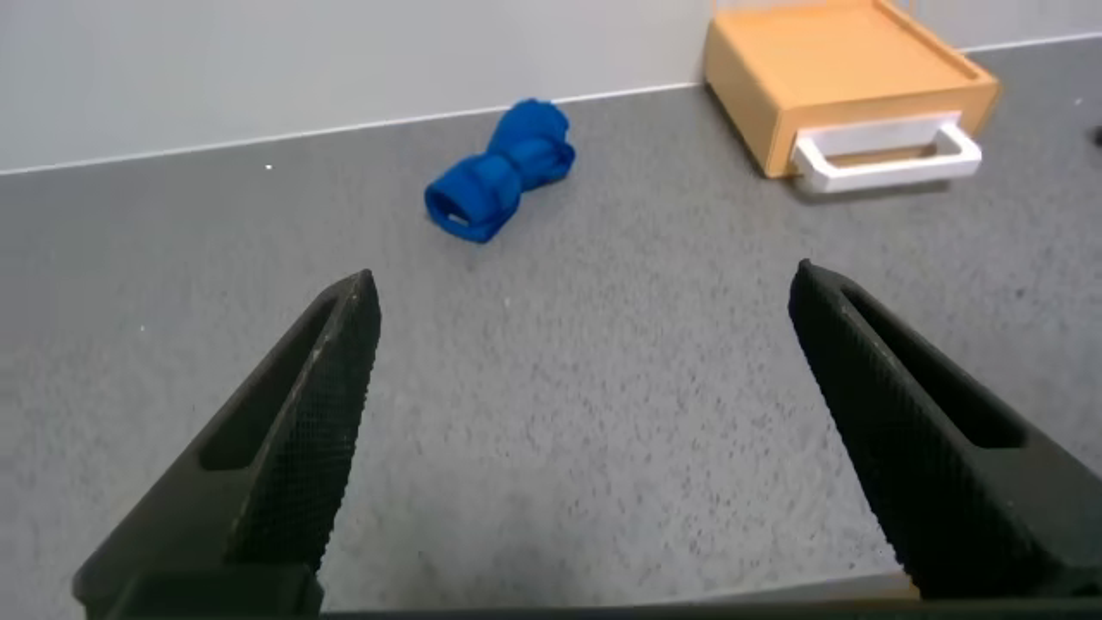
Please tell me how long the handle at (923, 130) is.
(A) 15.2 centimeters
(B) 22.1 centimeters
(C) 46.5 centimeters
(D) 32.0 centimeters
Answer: A
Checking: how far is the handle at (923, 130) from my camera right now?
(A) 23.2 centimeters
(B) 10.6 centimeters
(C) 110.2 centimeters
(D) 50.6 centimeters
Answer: D
